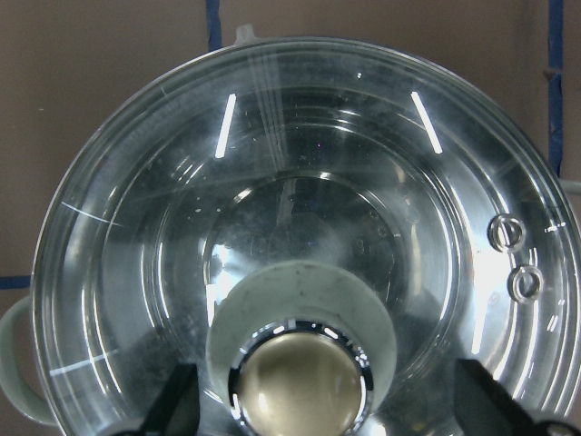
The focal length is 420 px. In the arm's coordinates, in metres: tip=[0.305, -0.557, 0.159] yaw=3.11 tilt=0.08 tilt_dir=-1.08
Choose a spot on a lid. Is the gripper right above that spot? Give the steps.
Lid: pixel (369, 149)
Going straight down, the gripper lands at: (323, 370)
Offset right in the image ≈ 0.031 m
Offset up in the image ≈ 0.093 m
Image right, in the arm's axes = (cos(yaw), sin(yaw)) = (cos(3.11), sin(3.11)) = (-1.000, 0.032)
Image up, in the arm's axes = (-sin(yaw), cos(yaw)) = (-0.032, -1.000)
Move = offset right × image right + offset up × image up = 0.031 × (-1.000, 0.032) + 0.093 × (-0.032, -1.000) = (-0.034, -0.092) m
Target = tip + move = (0.305, -0.557) + (-0.034, -0.092) = (0.271, -0.649) m
Length of the move = √((-0.034)² + (-0.092)²) = 0.098 m
Lined up (within 0.02 m)? 0.098 ≥ 0.02, so no
